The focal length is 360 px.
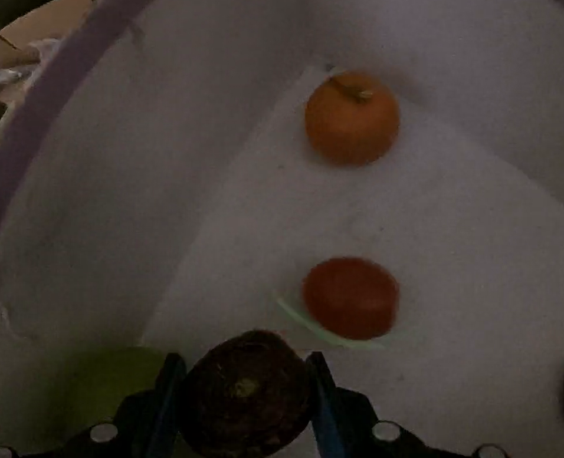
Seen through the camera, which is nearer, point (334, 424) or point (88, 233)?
point (334, 424)

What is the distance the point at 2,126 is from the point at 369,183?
0.486ft

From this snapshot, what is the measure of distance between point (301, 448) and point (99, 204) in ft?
0.424

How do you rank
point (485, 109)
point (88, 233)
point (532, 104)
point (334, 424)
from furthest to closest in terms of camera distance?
point (485, 109), point (532, 104), point (88, 233), point (334, 424)

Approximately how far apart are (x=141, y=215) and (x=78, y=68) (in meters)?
0.062

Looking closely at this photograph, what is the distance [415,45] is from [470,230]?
0.091m

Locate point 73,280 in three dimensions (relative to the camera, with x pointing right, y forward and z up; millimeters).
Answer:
(-66, 102, -15)

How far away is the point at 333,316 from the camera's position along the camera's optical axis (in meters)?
0.132

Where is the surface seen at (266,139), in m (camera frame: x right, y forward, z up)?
(-0.007, 0.175, 0.044)

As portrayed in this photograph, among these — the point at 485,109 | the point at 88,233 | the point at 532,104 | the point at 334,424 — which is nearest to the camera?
the point at 334,424

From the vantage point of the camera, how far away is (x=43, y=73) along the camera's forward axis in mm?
66

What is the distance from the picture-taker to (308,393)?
98 mm

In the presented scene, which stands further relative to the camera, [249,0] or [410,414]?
[410,414]

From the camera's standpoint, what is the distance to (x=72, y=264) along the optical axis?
9.9cm

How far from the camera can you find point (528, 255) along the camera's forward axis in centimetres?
15.6

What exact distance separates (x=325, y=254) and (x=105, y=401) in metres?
0.108

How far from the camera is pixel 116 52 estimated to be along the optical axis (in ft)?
0.268

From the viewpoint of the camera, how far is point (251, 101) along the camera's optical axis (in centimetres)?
15.7

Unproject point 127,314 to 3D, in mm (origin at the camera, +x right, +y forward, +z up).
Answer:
(-63, 136, -34)

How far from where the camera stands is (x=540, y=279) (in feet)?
0.502

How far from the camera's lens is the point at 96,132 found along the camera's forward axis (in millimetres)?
89

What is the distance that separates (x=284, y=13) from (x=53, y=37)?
28.17 inches
